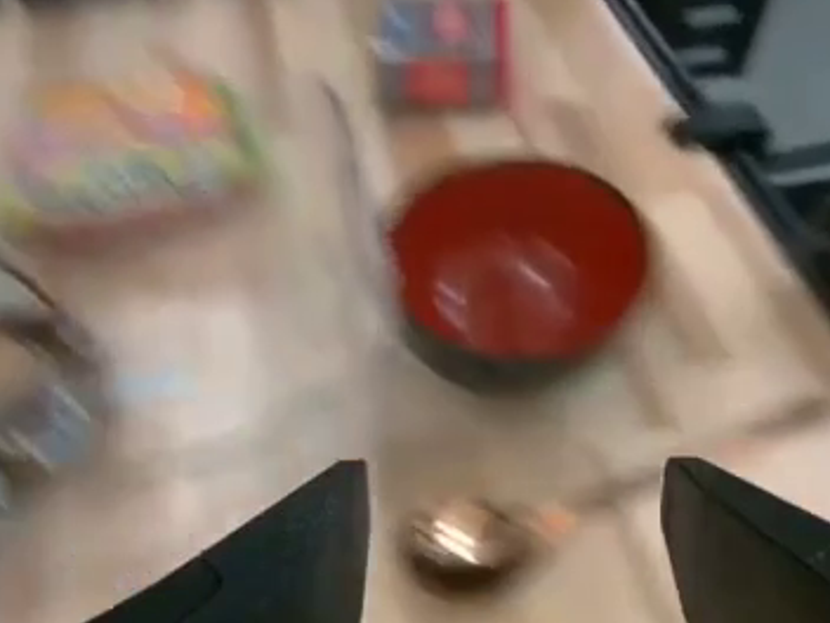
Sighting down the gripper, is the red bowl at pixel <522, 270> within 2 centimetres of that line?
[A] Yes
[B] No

B

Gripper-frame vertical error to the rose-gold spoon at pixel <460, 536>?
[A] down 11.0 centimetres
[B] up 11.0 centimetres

A

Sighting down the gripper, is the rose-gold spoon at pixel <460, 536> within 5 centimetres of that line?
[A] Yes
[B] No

B

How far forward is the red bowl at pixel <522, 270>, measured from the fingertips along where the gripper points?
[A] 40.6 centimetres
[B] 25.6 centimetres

B

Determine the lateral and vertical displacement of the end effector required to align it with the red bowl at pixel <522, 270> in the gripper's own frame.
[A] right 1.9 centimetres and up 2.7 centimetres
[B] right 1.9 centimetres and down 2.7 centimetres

B

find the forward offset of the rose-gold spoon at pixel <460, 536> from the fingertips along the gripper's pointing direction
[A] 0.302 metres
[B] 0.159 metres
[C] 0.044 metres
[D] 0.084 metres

B

